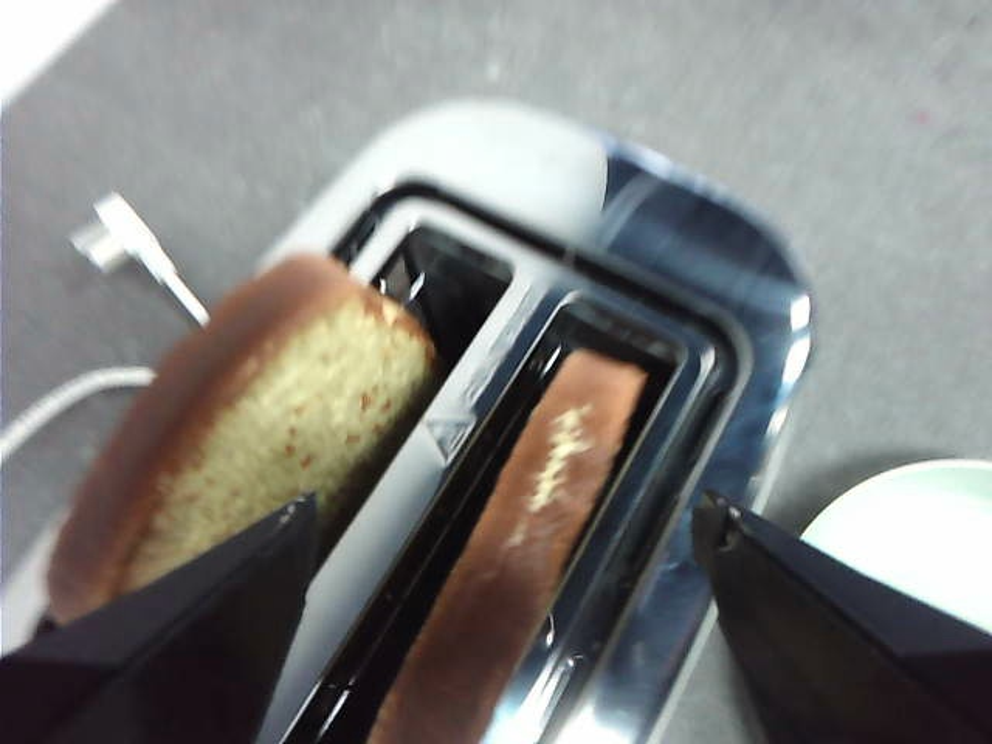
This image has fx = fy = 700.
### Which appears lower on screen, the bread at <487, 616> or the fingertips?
the bread at <487, 616>

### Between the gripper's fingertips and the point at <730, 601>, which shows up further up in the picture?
the gripper's fingertips

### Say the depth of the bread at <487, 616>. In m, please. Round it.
0.13

